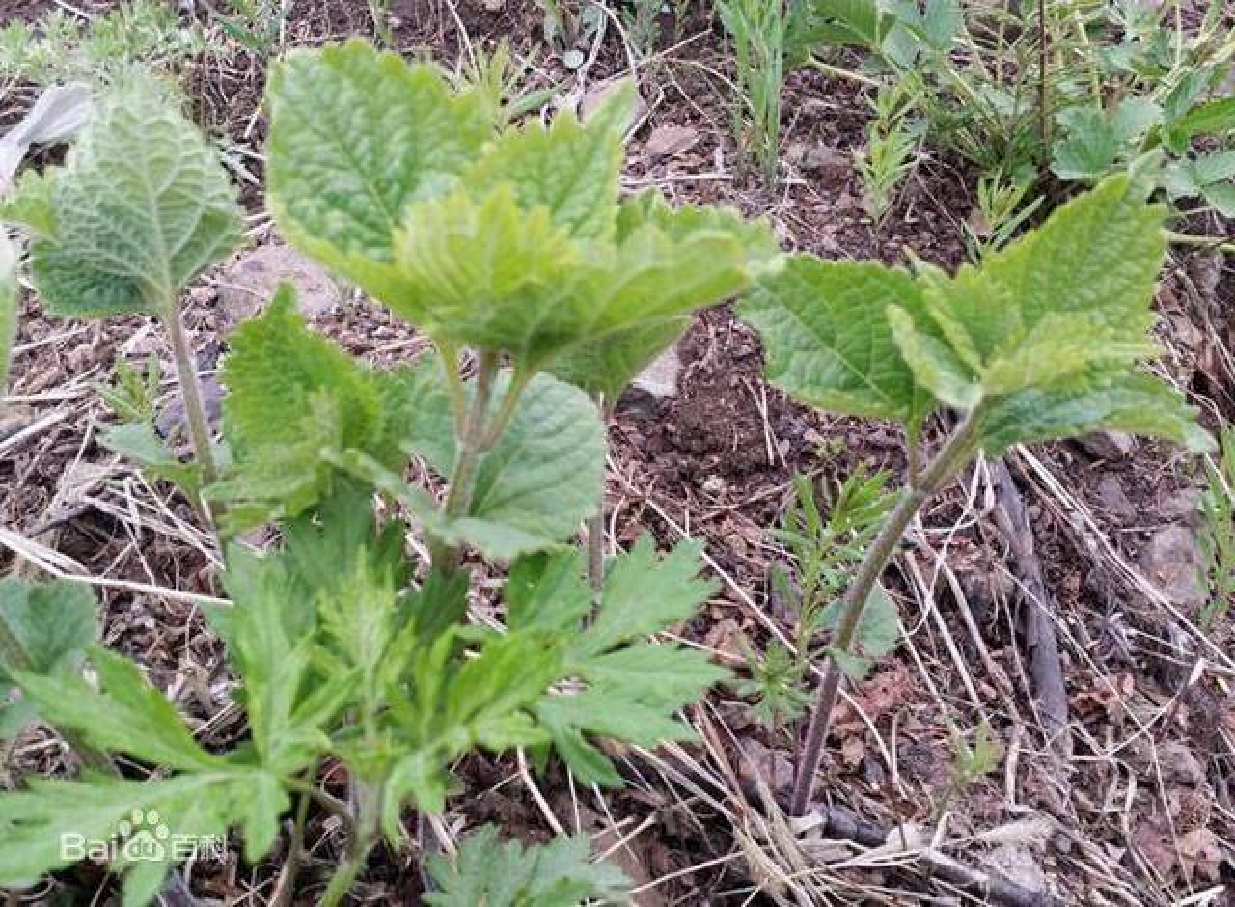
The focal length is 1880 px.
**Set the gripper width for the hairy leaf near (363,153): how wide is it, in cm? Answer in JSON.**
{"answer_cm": 5.6}

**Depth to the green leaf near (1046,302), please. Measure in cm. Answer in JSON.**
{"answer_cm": 50.1}

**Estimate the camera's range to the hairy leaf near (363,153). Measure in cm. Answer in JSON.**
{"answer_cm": 47.4}

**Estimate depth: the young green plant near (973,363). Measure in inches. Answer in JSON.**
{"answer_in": 18.8}

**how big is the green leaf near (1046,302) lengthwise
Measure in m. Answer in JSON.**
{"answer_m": 0.074}

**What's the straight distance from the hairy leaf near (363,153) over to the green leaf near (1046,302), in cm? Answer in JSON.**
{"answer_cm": 18.4}

